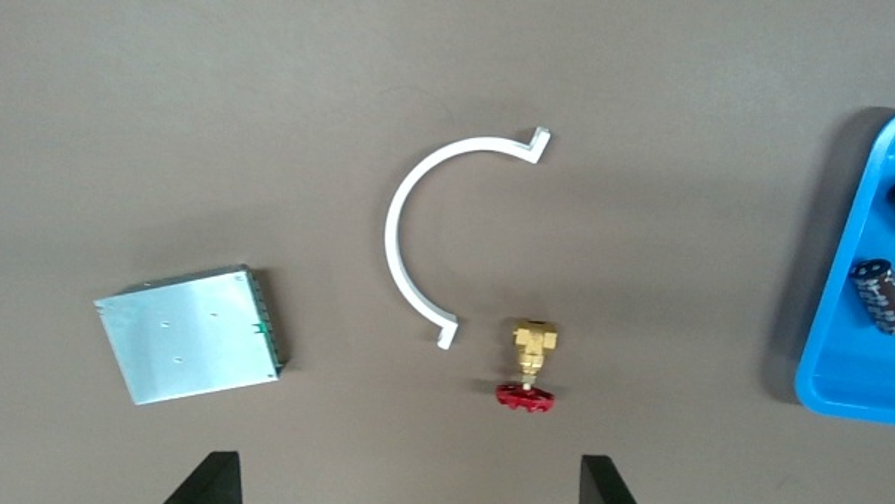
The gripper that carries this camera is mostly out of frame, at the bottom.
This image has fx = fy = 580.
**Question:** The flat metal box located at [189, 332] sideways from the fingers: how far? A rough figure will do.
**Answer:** Left by 20 centimeters

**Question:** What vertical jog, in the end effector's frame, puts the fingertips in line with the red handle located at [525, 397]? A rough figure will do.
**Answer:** Down by 8 centimeters

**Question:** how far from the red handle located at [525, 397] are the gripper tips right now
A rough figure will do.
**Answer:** 34 centimeters

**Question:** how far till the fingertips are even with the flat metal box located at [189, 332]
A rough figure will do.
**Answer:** 31 centimeters

